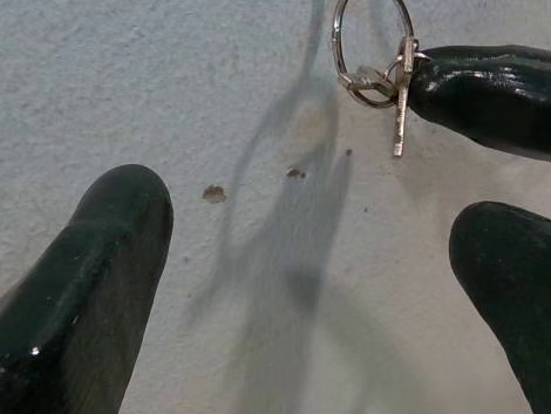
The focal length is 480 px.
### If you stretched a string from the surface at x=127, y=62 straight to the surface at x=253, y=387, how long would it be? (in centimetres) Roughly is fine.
15 centimetres

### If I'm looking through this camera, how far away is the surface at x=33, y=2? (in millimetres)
108 millimetres

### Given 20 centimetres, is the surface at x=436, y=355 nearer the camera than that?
no

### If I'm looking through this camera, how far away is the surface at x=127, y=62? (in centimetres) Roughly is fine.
13 centimetres

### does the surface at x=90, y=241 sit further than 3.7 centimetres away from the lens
yes

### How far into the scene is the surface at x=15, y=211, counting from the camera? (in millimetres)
124 millimetres

